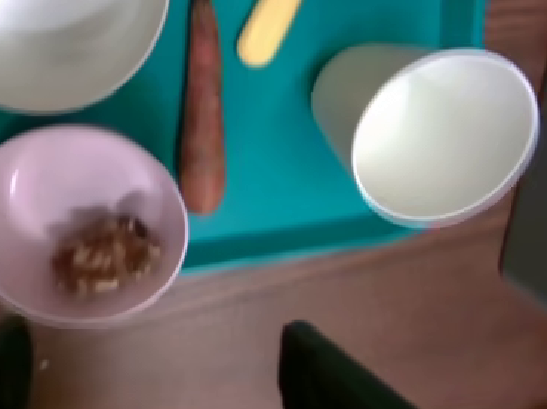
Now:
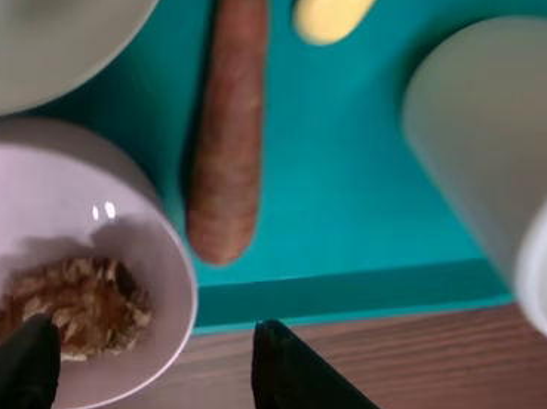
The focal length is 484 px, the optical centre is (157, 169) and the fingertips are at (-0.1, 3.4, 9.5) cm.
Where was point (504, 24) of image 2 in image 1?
[360, 47]
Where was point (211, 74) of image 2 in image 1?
[188, 86]
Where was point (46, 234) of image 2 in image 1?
[86, 204]
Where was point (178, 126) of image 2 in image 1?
[171, 124]
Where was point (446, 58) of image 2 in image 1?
[334, 69]
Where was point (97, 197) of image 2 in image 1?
[121, 173]
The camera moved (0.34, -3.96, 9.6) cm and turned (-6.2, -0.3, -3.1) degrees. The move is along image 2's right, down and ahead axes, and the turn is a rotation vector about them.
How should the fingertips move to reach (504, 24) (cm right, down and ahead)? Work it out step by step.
Match in image 1: (360, 47)
Lens distortion: small
Without the rotation = (360, 47) rotated by (6.2, 0.3, 3.1) degrees = (378, 1)
Shift in x = 378 - 504 = -126 px
Pixels from centre = 378 - 157 = 221 px
Depth = (focal length * move right - pixels from centre * move ahead) / shift = (484 * 0.34 - 221 * 9.6) / (-126) = (164.56 - 2121.6) / (-126) = -1957.04 / (-126) = 15.5 cm
Right of the camera ~ 11.3 cm
Down from the camera ~ -4.8 cm
From the fingertips = (right, down, depth) - fingertips = (11.3, -4.8, 15.5) - (-0.1, 3.4, 9.5) = (11.4, -8.2, 6.0) cm
Would the fingertips close on that exact spot? no
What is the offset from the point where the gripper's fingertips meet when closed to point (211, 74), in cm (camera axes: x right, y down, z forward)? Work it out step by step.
Match in image 1: (188, 86)
Lens distortion: small
Without the rotation = (188, 86) rotated by (6.2, 0.3, 3.1) degrees = (197, 33)
Shift in y = 33 - 74 = -41 px
Pixels from centre = 33 - 169 = -136 px
Depth = (focal length * move down - pixels from centre * move ahead) / shift = (484 * (-3.96) - (-136) * 9.6) / (-41) = (-1916.64 - (-1305.6)) / (-41) = -611.04 / (-41) = 14.9 cm
Right of the camera = (x - centre x) * depth / focal length = (211 - 157) * 14.9 / 484 = 1.7 cm
Down from the camera = (y - centre y) * depth / focal length = (74 - 169) * 14.9 / 484 = -2.9 cm
From the fingertips = (right, down, depth) - fingertips = (1.7, -2.9, 14.9) - (-0.1, 3.4, 9.5) = (1.8, -6.3, 5.4) cm
Would the fingertips close on that exact spot? no
